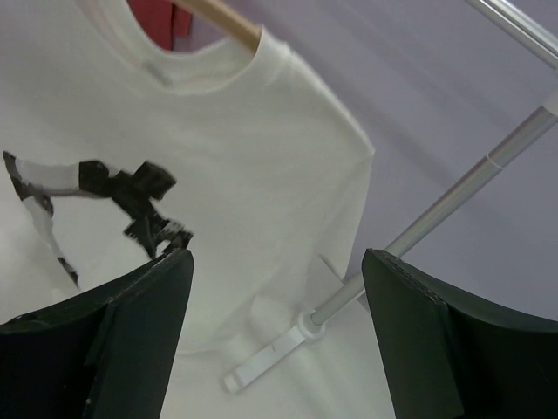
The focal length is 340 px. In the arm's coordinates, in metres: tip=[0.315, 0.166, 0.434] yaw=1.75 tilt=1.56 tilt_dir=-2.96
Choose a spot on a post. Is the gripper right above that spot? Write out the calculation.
Post: pixel (462, 193)
Spot straight below the gripper: (141, 414)
Offset right in the image ≈ 0.233 m
Offset up in the image ≈ 0.165 m
Image right, in the arm's axes = (cos(yaw), sin(yaw)) = (cos(1.75), sin(1.75)) = (-0.178, 0.984)
Image up, in the arm's axes = (-sin(yaw), cos(yaw)) = (-0.984, -0.178)
Move = offset right * image right + offset up * image up = 0.233 * (-0.178, 0.984) + 0.165 * (-0.984, -0.178) = (-0.204, 0.200) m
Goal = tip + move = (0.315, 0.166) + (-0.204, 0.200) = (0.111, 0.366) m
Length of the move = sqrt((-0.204)^2 + 0.200^2) = 0.286 m
Lined up (within 0.02 m)? 0.286 >= 0.02, so no
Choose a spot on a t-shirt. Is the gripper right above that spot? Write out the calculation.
T-shirt: pixel (218, 140)
Spot straight below the gripper: (141, 414)
Offset right in the image ≈ -0.020 m, ignoring height (the point only appears right of the landing spot because of the viewpoint)
Offset up in the image ≈ 0.163 m
Image right, in the arm's axes = (cos(yaw), sin(yaw)) = (cos(1.75), sin(1.75)) = (-0.178, 0.984)
Image up, in the arm's axes = (-sin(yaw), cos(yaw)) = (-0.984, -0.178)
Move = offset right * image right + offset up * image up = -0.020 * (-0.178, 0.984) + 0.163 * (-0.984, -0.178) = (-0.157, -0.049) m
Goal = tip + move = (0.315, 0.166) + (-0.157, -0.049) = (0.158, 0.117) m
Length of the move = sqrt((-0.157)^2 + (-0.049)^2) = 0.164 m
Lined up (within 0.02 m)? 0.164 >= 0.02, so no
